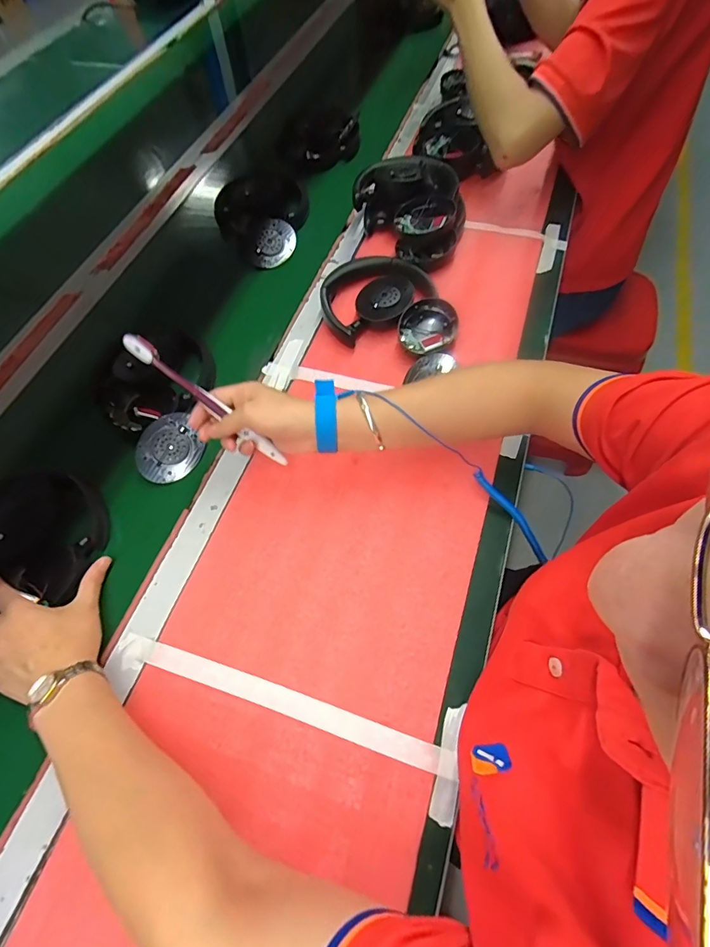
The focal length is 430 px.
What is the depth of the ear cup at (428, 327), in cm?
54.9
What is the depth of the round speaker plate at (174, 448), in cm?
50.1
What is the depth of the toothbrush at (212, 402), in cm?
42.1
